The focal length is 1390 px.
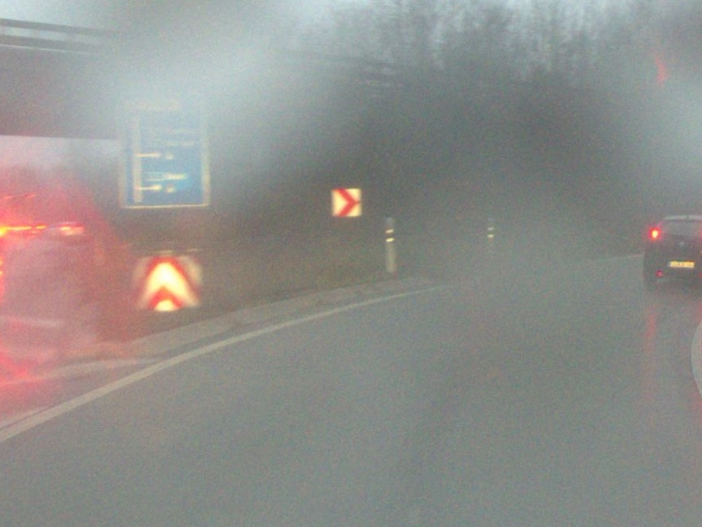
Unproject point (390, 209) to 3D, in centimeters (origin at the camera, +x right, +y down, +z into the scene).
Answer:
(75, -97, 2619)

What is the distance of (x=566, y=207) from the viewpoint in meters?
52.1

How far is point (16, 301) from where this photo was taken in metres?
17.9

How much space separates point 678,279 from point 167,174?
18.9 metres

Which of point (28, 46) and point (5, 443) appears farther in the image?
point (28, 46)

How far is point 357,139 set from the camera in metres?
26.1

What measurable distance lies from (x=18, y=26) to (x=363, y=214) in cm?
1803

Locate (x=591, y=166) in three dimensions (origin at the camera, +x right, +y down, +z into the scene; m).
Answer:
(9.20, -3.56, 53.03)

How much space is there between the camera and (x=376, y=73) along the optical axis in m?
26.0

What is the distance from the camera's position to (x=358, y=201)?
2616 centimetres

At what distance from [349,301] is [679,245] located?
21.6 feet

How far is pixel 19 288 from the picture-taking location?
17.8m

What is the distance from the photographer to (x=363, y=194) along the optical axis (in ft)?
85.9

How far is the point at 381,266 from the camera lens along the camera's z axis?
26194mm

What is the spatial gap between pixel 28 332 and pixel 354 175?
952 centimetres

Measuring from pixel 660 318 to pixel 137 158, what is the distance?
1919cm

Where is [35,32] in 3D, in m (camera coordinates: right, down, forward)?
(-9.10, -6.39, 40.53)

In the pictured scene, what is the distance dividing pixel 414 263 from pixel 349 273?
1.23 meters

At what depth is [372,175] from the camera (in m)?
26.1
